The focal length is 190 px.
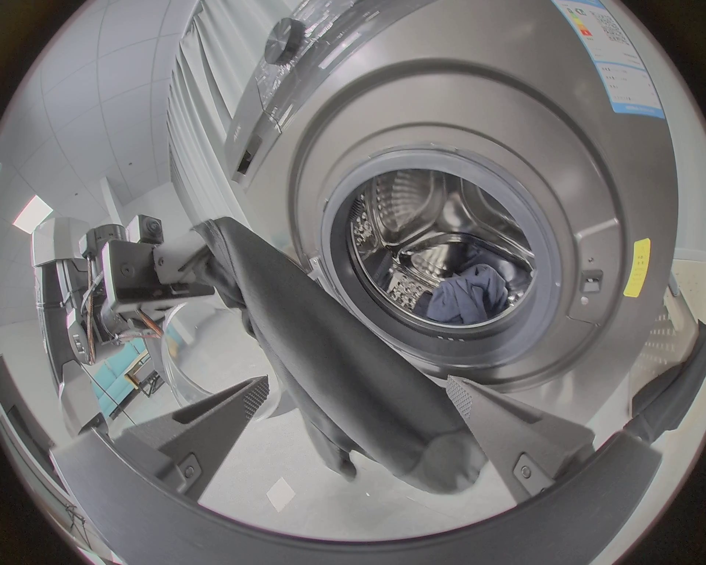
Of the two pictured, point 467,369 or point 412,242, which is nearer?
point 467,369

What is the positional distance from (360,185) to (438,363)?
30.1 cm

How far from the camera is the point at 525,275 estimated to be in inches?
14.72

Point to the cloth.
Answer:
[332,345]

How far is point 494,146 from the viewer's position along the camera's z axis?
0.352 feet

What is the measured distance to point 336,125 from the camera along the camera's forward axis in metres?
0.171

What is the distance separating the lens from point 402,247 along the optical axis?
58.3 centimetres

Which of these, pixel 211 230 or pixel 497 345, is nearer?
pixel 211 230

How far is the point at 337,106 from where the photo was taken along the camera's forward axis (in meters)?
0.152

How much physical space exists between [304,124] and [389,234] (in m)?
0.447

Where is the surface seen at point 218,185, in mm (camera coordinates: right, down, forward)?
(-969, -686, 1100)

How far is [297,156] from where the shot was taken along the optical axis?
0.720 ft

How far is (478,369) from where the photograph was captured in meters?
0.246

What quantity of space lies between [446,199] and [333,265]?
0.994 feet

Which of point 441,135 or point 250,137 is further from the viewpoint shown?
point 250,137

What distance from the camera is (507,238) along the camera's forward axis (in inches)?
14.20

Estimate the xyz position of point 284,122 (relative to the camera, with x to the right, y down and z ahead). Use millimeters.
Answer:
(-86, -199, 188)

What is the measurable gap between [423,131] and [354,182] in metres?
0.091
